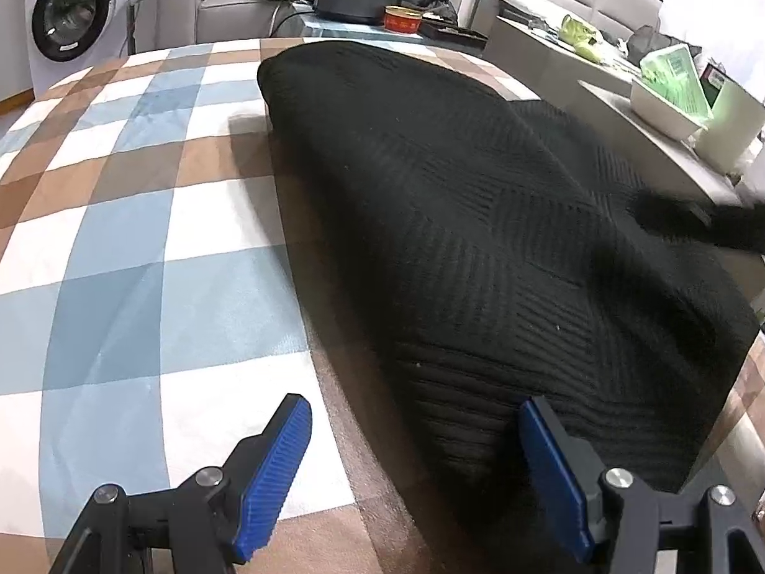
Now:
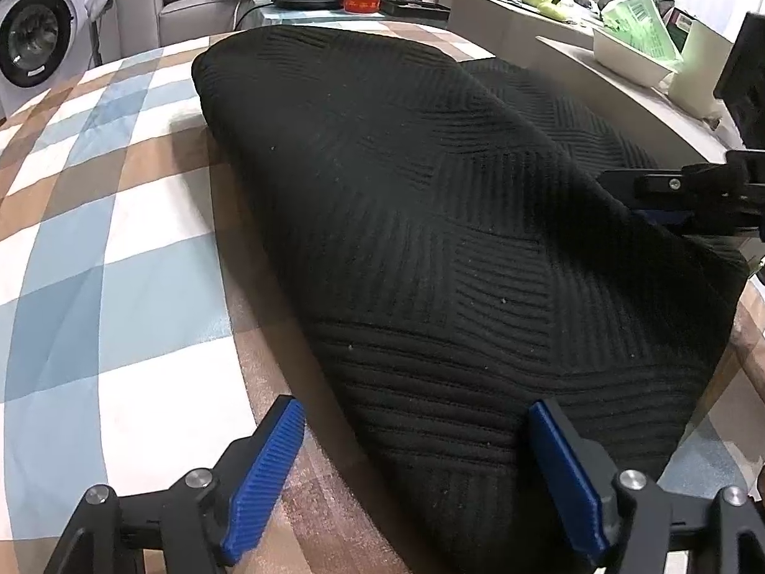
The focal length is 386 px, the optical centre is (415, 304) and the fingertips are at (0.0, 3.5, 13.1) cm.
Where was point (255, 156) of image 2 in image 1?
[330, 172]
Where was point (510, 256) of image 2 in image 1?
[560, 291]
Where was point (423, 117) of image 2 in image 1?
[480, 153]
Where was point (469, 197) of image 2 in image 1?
[523, 234]
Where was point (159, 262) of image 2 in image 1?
[225, 268]
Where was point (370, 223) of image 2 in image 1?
[439, 249]
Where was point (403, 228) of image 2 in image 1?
[468, 257]
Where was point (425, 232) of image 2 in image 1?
[487, 262]
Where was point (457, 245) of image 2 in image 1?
[514, 277]
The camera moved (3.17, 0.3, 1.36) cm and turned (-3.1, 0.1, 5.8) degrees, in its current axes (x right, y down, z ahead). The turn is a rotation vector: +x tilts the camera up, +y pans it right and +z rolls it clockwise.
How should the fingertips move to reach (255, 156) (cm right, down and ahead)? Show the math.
Same point in image 1: (330, 172)
Lens distortion: too large to triangulate
Estimated depth ≈ 16.3 cm
Right of the camera ≈ -7.6 cm
Down from the camera ≈ -7.1 cm
From the fingertips = (right, down, depth) - fingertips = (-7.6, -7.1, 16.3) - (0.0, 3.5, 13.1) = (-7.6, -10.6, 3.2) cm
Would the fingertips close on that exact spot? no
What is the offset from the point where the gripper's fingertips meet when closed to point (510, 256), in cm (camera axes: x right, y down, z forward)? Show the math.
Same point in image 1: (560, 291)
Lens distortion: too large to triangulate
Estimated depth ≈ 16.4 cm
Right of the camera ≈ 4.2 cm
Down from the camera ≈ -2.1 cm
From the fingertips = (right, down, depth) - fingertips = (4.2, -2.1, 16.4) - (0.0, 3.5, 13.1) = (4.2, -5.6, 3.3) cm
Would the fingertips close on that exact spot? no
